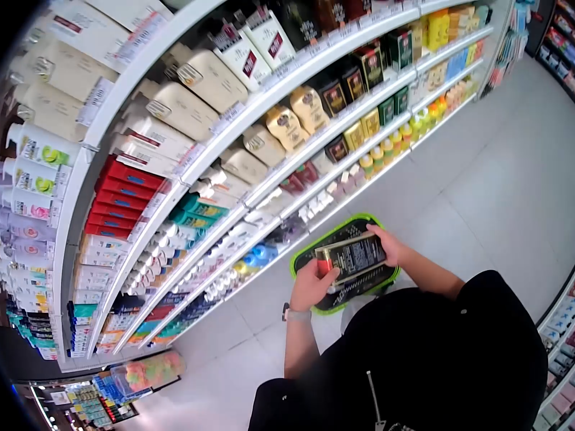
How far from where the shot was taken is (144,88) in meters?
0.322

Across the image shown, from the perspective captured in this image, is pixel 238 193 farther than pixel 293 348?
Yes

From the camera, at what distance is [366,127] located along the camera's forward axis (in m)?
0.891

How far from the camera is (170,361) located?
5.077ft

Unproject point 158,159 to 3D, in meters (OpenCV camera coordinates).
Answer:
(-0.316, -0.136, 0.461)

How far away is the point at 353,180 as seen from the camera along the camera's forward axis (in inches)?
47.12

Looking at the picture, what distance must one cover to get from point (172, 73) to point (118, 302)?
1.006m

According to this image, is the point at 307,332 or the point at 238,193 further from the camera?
the point at 238,193

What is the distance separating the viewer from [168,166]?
1.636 ft

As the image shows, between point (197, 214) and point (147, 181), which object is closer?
point (147, 181)

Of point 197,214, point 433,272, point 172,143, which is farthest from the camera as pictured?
point 197,214

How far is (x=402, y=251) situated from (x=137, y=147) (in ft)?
2.217

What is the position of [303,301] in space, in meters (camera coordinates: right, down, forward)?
(0.031, 0.181, 0.441)

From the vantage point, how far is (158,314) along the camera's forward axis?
3.879 ft

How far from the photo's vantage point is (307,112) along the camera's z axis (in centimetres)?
63.4

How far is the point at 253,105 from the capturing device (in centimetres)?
49.3

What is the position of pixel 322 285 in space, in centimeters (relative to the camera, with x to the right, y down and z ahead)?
(7.3, 14.8, 44.5)

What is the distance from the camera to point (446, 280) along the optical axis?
1.204 ft

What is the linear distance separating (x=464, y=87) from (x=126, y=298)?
232.1 centimetres

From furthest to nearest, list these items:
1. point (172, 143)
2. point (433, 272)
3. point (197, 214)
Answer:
1. point (197, 214)
2. point (172, 143)
3. point (433, 272)

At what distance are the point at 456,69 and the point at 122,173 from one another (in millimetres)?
1554

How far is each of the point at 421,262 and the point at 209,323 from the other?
170.6cm

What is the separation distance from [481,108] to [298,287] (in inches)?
67.16
